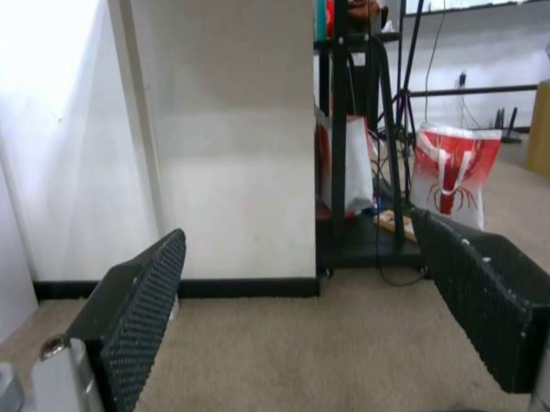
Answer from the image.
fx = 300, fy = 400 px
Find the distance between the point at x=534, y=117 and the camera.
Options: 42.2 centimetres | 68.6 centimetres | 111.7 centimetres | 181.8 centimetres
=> 181.8 centimetres
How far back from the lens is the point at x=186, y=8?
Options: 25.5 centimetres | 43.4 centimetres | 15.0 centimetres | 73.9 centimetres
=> 73.9 centimetres
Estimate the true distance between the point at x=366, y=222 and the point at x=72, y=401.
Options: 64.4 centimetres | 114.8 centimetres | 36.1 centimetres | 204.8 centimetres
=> 114.8 centimetres
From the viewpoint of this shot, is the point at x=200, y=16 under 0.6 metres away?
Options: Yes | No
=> No
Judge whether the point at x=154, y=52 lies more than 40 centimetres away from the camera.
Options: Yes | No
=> Yes
